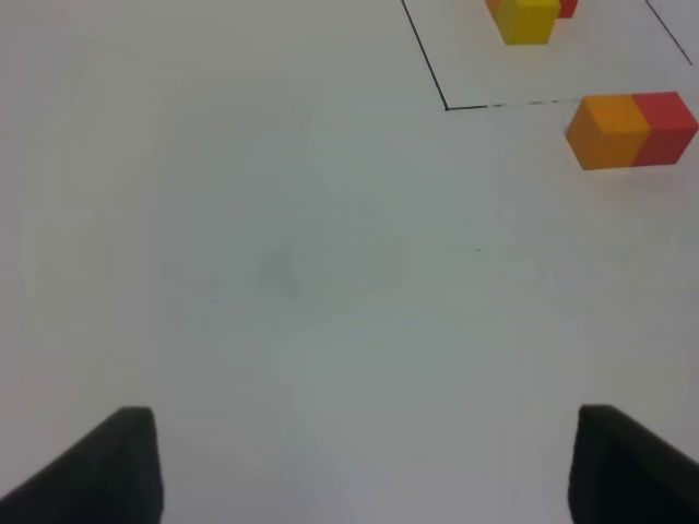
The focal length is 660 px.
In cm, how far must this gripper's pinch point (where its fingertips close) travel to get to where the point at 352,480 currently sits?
23.9

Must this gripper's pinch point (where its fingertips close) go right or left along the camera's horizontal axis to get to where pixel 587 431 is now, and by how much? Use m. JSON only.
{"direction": "right", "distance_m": 0.036}

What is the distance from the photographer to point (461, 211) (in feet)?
1.552

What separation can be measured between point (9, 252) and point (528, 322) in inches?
12.90

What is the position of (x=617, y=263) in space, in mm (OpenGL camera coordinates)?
(179, 2, -456)

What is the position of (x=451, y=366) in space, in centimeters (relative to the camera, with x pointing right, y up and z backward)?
(5.7, -6.0, -39.5)

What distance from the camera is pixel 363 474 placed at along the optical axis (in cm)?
35.0

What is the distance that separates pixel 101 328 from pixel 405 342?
0.180m

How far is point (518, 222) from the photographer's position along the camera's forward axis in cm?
47.2

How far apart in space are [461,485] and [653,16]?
0.524m

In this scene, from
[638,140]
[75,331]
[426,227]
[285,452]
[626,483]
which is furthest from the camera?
[638,140]

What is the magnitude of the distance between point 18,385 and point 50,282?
70 mm

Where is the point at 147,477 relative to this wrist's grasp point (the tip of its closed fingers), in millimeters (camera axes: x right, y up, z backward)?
(-41, -8, 4)

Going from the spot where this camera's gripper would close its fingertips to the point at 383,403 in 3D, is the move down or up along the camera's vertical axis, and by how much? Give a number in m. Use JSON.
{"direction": "down", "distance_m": 0.048}

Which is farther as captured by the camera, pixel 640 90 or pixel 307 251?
pixel 640 90

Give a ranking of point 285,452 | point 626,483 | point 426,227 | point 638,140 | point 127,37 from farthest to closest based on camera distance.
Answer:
point 127,37, point 638,140, point 426,227, point 285,452, point 626,483

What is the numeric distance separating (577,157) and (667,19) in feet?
0.808

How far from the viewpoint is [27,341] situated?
38.1cm

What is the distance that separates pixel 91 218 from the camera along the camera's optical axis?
1.442ft

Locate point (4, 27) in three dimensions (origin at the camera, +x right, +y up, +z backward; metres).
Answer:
(-0.291, 0.198, -0.554)

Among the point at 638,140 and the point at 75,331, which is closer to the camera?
the point at 75,331

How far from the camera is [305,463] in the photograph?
351mm

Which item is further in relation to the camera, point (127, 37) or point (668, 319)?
point (127, 37)

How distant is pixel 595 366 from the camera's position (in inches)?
15.89

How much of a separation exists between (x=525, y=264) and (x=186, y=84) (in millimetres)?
299

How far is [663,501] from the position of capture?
3.68 inches

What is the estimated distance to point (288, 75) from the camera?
54.9cm
